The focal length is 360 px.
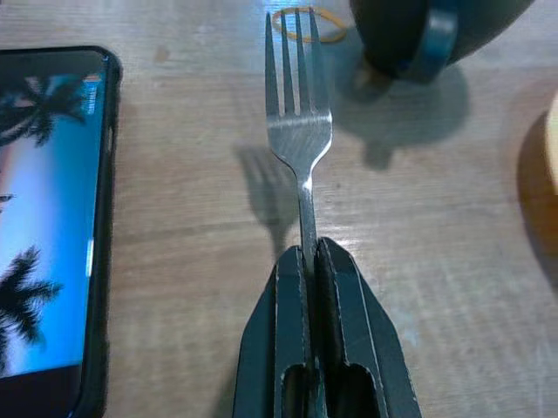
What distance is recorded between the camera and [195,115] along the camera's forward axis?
0.584 ft

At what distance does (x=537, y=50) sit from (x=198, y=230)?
228 mm

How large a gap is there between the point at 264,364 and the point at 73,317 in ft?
0.27

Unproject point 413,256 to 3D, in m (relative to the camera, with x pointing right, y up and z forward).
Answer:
(0.056, -0.021, 0.152)

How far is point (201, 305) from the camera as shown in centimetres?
13.7

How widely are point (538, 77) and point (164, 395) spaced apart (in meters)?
0.25

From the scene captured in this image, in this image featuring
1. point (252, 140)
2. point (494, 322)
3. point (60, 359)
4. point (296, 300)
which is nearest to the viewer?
point (296, 300)

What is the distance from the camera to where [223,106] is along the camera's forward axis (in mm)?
182

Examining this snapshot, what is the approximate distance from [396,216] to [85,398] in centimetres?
13.4

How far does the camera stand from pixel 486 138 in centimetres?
18.1

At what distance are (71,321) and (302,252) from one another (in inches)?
3.18

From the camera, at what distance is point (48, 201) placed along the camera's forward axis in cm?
13.3

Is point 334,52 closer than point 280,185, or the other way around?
point 280,185

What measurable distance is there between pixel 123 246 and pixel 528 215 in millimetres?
179

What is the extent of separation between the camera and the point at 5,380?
0.11 metres

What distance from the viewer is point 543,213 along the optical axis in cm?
16.3

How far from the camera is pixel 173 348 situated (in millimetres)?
130

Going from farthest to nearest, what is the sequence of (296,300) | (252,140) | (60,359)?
(252,140)
(60,359)
(296,300)

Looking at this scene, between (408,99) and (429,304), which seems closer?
(429,304)

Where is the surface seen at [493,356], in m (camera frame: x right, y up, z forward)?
(0.081, -0.057, 0.136)

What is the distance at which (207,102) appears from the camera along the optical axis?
0.18 metres

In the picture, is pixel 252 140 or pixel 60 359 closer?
pixel 60 359

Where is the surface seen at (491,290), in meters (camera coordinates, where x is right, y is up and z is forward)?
(0.087, -0.034, 0.147)
